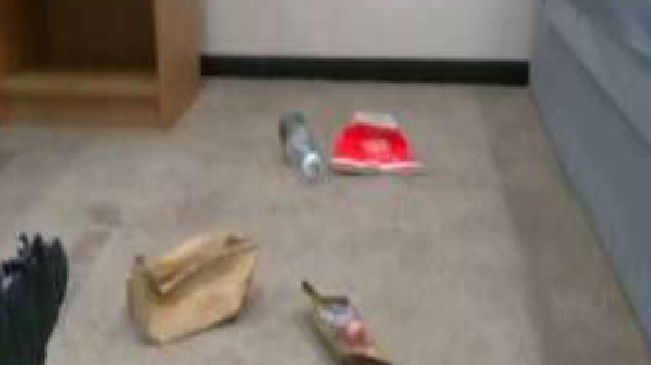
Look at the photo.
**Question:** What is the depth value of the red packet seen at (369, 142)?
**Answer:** The depth is 141.1 centimeters.

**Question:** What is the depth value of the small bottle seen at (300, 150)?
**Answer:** The depth is 139.5 centimeters.

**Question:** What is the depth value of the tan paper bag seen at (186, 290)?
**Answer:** The depth is 96.2 centimeters.

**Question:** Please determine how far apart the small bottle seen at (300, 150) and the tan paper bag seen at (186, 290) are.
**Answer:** approx 49.1 centimeters

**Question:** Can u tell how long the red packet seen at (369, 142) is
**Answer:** Estimated 14.2 centimeters.

